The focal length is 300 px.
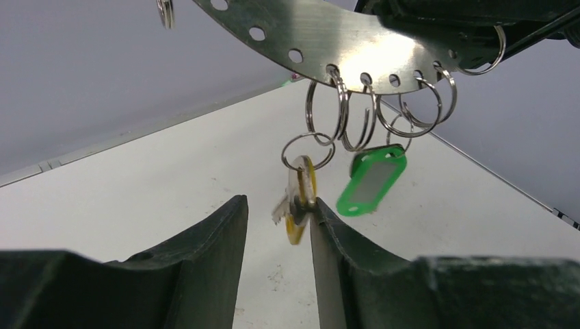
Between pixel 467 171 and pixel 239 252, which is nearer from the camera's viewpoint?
pixel 239 252

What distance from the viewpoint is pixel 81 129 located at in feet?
1.646

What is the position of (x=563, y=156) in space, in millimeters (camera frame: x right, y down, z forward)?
(562, -24, 598)

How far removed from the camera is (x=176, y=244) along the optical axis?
85 mm

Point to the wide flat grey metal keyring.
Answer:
(328,30)

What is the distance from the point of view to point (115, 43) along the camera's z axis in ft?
1.461

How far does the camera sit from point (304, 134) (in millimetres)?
554

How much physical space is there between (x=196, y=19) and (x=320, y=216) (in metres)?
0.514

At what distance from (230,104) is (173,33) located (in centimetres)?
19.2

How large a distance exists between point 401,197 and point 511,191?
0.875 ft

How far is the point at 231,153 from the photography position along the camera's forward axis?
0.549 metres

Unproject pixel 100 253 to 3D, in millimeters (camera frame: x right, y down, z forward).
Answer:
(-246, 112, 383)

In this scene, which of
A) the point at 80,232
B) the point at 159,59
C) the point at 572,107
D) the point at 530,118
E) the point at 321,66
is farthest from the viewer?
the point at 530,118

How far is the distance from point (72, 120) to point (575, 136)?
3.031 ft

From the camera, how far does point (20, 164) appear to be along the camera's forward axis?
1.513ft

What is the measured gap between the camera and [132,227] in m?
0.416

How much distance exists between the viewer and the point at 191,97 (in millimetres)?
618

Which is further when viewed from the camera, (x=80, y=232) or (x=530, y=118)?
(x=530, y=118)
